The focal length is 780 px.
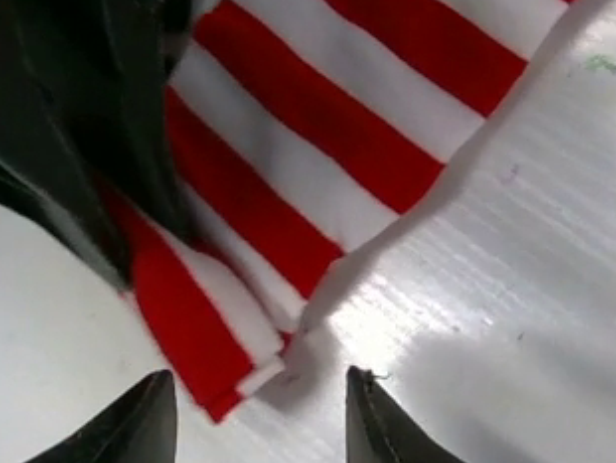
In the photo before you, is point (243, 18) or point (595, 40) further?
point (243, 18)

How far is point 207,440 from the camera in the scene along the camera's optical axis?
0.717ft

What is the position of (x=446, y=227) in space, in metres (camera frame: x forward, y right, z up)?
(0.191, 0.033, 0.001)

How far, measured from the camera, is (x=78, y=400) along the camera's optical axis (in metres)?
0.243

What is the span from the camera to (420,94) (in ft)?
0.632

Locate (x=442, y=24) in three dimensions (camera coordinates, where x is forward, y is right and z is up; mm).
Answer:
(191, 32, 49)

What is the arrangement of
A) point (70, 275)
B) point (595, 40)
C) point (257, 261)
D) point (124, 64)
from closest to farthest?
point (124, 64)
point (595, 40)
point (257, 261)
point (70, 275)

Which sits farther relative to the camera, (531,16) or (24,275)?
(24,275)

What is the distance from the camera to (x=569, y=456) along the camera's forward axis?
0.173 meters

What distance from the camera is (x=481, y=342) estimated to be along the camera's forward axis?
0.185 meters

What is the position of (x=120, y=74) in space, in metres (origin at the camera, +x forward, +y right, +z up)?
(0.157, -0.037, 0.031)

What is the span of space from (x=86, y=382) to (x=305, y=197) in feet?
0.319

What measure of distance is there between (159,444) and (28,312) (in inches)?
5.79

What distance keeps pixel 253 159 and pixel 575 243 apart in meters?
0.084

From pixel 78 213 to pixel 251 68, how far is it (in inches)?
2.69

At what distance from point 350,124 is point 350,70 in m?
0.013

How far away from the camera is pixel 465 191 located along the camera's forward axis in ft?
0.622

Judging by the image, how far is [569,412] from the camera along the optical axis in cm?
17.4

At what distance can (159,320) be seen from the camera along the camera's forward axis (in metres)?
0.188

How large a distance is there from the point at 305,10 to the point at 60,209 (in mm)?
84

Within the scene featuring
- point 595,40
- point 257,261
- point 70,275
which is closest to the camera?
point 595,40

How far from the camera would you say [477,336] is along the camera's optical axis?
18.5 cm
